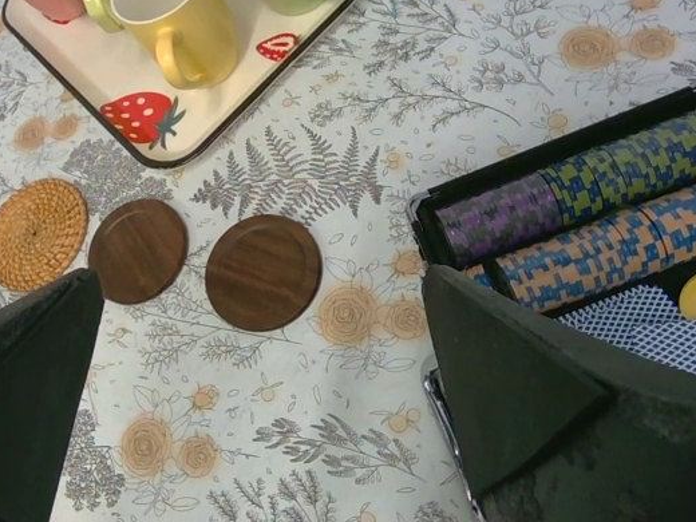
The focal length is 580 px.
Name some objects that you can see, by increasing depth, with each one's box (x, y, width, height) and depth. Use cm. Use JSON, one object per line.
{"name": "poker chip", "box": [539, 155, 66, 70], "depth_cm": 34.3}
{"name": "poker chip", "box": [436, 174, 127, 91], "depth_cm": 34.9}
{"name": "dark brown wooden coaster", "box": [205, 215, 116, 117], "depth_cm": 43.2}
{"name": "dark brown wooden coaster", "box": [88, 199, 99, 106], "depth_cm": 47.2}

